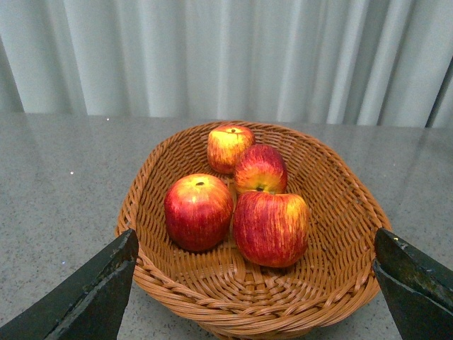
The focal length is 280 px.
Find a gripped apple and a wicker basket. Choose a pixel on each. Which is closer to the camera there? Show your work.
Gripped apple: at (199, 200), depth ≈ 25.7 cm
Wicker basket: at (280, 309), depth ≈ 16.1 cm
Comparison: 16.1 < 25.7
Answer: wicker basket
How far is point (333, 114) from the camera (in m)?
0.664
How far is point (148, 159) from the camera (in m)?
0.342
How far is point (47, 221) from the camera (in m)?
0.334
